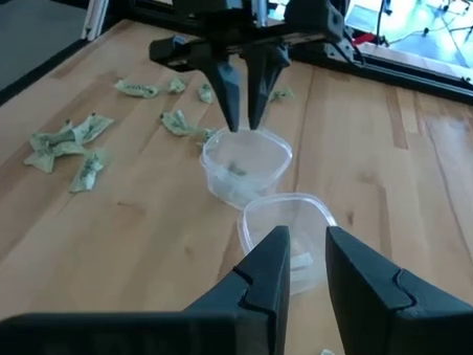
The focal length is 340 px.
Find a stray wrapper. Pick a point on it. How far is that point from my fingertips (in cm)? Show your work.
Where the fingertips would meet: pixel (315, 246), depth ≈ 10.9 cm
Stray wrapper: pixel (132, 89), depth ≈ 48.2 cm
Forward = object depth − fingertip depth = 48.2 − 10.9 = 37.3 cm
Right of the fingertips ≈ -22.3 cm
Down from the fingertips ≈ -15.8 cm
Straight-line distance = √(forward² + right² + down²) = √(37.3² + (-22.3)² + (-15.8)²) = 46.2 cm
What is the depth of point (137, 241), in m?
0.324
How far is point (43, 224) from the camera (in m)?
0.317
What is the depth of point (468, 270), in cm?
37.5
